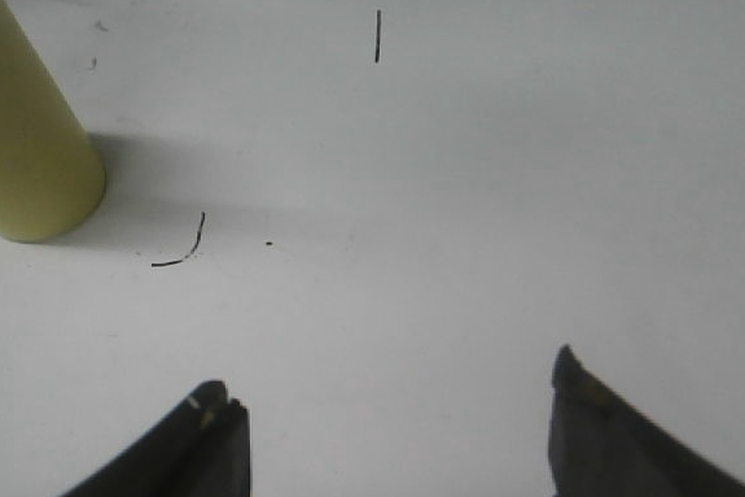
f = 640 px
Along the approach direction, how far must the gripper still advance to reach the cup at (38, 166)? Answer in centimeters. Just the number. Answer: 16.2
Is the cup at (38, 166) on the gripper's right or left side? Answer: left
